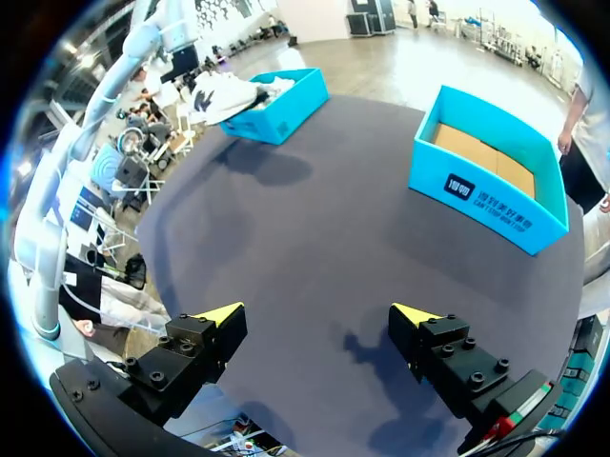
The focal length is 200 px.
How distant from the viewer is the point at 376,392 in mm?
269

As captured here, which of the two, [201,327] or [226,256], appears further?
[226,256]

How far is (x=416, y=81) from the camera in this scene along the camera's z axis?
1.863 m

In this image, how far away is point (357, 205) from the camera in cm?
43.0

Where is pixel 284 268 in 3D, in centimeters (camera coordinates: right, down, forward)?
(-7.2, 7.4, 41.7)

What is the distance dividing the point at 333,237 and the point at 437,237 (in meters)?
0.217

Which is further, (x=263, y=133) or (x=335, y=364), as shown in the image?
(x=263, y=133)

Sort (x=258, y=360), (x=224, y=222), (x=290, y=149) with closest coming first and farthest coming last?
(x=258, y=360), (x=224, y=222), (x=290, y=149)

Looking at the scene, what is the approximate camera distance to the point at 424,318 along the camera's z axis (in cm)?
8.4

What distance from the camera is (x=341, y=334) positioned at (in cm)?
33.4

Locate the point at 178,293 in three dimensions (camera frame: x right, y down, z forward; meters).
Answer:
(-0.417, 0.178, 0.474)

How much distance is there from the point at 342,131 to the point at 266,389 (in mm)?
694

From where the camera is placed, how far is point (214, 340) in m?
0.070

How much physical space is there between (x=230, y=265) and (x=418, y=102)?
237.0 cm

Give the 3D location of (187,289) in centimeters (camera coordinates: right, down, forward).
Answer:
(-37.6, 16.0, 47.0)

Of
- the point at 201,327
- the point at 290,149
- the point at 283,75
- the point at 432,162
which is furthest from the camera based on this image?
the point at 283,75

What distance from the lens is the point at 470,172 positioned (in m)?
0.258

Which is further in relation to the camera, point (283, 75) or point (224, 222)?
point (283, 75)

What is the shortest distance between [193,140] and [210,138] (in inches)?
78.03

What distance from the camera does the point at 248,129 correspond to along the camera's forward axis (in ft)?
1.951

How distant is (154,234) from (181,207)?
0.633 ft

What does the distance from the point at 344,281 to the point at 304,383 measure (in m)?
0.222

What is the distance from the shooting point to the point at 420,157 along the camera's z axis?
0.316 meters
